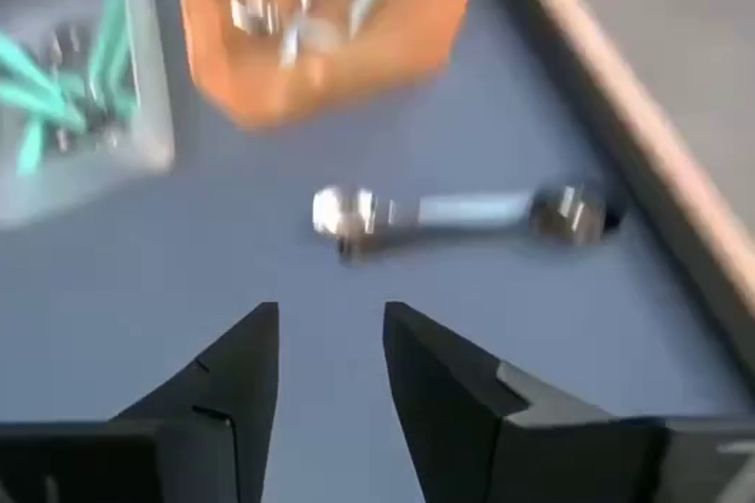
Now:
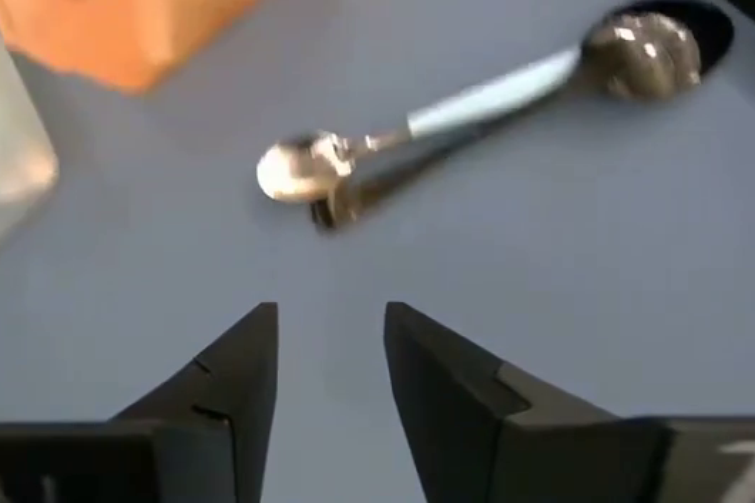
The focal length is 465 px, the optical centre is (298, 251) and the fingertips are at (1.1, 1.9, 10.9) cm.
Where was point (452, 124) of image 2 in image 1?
[443, 220]
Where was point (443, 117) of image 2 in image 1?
[439, 213]
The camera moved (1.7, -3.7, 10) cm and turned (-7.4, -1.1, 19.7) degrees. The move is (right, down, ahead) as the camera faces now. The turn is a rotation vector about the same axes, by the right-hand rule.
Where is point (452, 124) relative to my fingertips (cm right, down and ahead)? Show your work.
In image 1: (443, 220)
Lens distortion: small
Corrected for the turn = (443, 220) rotated by (7.4, 1.1, -19.7) degrees = (426, 109)
Shift in x = 426 - 452 = -26 px
Pixels from centre = 426 - 298 = 128 px
Depth = (focal length × move right - pixels from centre × move ahead) / shift = (465 × 1.7 - 128 × 10) / (-26) = (790.5 - 1280) / (-26) = -489.5 / (-26) = 18.8 cm
Right of the camera = (x - centre x) × depth / focal length = (452 - 298) × 18.8 / 465 = 6.2 cm
Down from the camera = (y - centre y) × depth / focal length = (124 - 251) × 18.8 / 465 = -5.1 cm
From the fingertips = (right, down, depth) - fingertips = (6.2, -5.1, 18.8) - (1.1, 1.9, 10.9) = (5.1, -7.0, 7.9) cm
Between the fingers? no
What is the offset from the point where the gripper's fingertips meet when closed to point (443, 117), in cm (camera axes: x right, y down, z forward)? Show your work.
In image 1: (439, 213)
Lens distortion: small
Corrected for the turn = (439, 213) rotated by (7.4, 1.1, -19.7) degrees = (420, 104)
Shift in x = 420 - 443 = -23 px
Pixels from centre = 420 - 298 = 122 px
Depth = (focal length × move right - pixels from centre × move ahead) / shift = (465 × 1.7 - 122 × 10) / (-23) = (790.5 - 1220) / (-23) = -429.5 / (-23) = 18.7 cm
Right of the camera = (x - centre x) × depth / focal length = (443 - 298) × 18.7 / 465 = 5.8 cm
Down from the camera = (y - centre y) × depth / focal length = (117 - 251) × 18.7 / 465 = -5.4 cm
From the fingertips = (right, down, depth) - fingertips = (5.8, -5.4, 18.7) - (1.1, 1.9, 10.9) = (4.7, -7.3, 7.8) cm
Between the fingers? no
